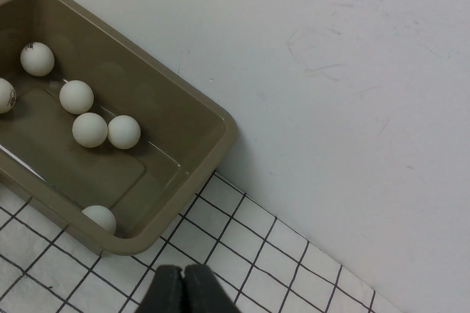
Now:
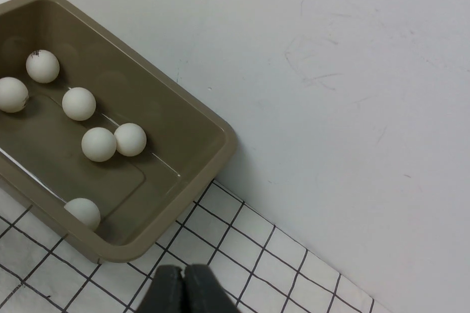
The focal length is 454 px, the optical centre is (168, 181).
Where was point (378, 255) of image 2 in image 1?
[379, 246]
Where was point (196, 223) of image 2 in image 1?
[197, 215]
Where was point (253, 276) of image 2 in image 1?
[254, 268]
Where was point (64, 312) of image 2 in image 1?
[66, 303]
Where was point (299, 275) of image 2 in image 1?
[300, 267]
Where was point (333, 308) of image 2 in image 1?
[334, 299]
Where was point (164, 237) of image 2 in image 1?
[167, 230]
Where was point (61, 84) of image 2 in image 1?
[56, 76]
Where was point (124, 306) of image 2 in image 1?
[126, 297]
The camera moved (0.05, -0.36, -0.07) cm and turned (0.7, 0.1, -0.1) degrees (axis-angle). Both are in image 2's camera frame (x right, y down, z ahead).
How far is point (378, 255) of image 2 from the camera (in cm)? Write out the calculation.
Match in image 1: (379, 246)
Lens distortion: small
Without the rotation = (379, 246) rotated by (-0.7, -0.1, 0.1) degrees = (378, 252)
Shift in y = 252 − 255 = -3 px, too small to triangulate
Depth ≈ 51.2 cm
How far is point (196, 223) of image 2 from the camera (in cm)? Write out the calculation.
Match in image 1: (197, 215)
Lens distortion: small
Without the rotation = (197, 215) rotated by (-0.7, -0.1, 0.1) degrees = (196, 221)
Shift in y = 221 − 223 = -2 px, too small to triangulate
Depth ≈ 53.5 cm
